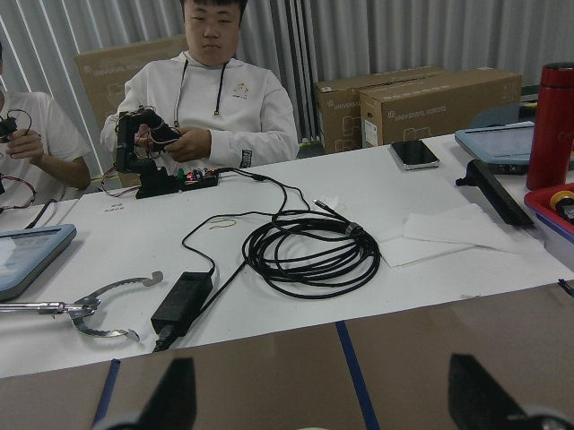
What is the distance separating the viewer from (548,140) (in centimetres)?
72.2

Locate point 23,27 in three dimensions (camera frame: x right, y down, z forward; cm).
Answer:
(-177.5, -125.9, 277.0)

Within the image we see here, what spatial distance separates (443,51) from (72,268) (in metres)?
3.176

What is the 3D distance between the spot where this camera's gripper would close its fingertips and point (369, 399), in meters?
0.231

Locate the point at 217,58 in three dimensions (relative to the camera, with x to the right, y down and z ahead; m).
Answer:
(-0.221, -0.485, 1.291)

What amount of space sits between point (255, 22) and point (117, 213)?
7.896ft

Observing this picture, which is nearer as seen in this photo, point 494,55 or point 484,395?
point 484,395

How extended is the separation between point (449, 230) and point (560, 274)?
0.172 meters

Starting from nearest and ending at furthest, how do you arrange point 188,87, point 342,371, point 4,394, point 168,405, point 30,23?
point 168,405, point 342,371, point 4,394, point 188,87, point 30,23

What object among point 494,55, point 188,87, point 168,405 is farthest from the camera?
point 494,55

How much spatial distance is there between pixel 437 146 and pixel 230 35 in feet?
2.293

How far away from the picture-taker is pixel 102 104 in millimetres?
2578

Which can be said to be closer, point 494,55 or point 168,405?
point 168,405

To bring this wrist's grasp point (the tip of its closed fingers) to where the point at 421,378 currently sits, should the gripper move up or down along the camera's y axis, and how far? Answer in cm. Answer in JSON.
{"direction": "down", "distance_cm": 8.8}

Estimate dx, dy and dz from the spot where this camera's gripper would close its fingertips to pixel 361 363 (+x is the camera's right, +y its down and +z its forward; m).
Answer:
(0.057, 0.083, 0.234)

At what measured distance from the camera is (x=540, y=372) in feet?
1.176

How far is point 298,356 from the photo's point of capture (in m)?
0.411

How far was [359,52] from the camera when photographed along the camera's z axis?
10.178ft

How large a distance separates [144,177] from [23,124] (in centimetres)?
57.7

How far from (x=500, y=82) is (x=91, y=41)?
2.681 metres

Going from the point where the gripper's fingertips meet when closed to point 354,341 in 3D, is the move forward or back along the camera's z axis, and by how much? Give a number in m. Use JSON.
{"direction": "forward", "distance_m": 0.258}

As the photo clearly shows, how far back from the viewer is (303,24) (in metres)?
2.963

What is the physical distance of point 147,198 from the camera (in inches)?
39.41

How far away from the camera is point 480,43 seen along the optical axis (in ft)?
10.381

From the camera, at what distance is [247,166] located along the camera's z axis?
1.258 m

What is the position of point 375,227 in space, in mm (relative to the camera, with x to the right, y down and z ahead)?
(153, 23, 739)

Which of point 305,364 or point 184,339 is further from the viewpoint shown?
point 184,339
